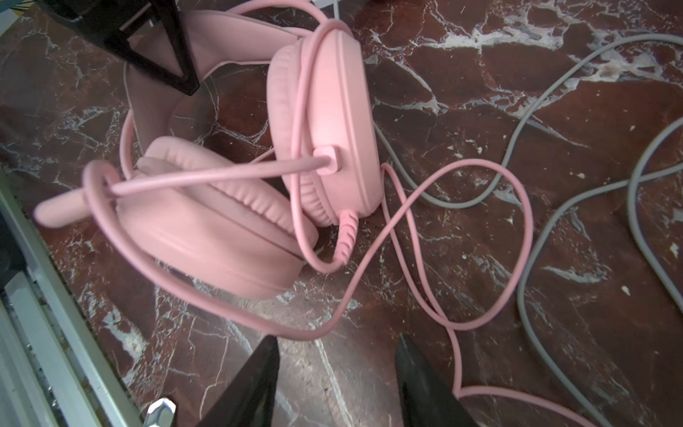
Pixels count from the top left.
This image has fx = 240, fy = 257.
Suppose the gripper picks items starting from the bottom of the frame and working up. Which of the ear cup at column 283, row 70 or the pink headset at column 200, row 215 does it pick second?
The ear cup.
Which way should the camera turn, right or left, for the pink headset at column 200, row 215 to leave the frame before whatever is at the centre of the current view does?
Right.
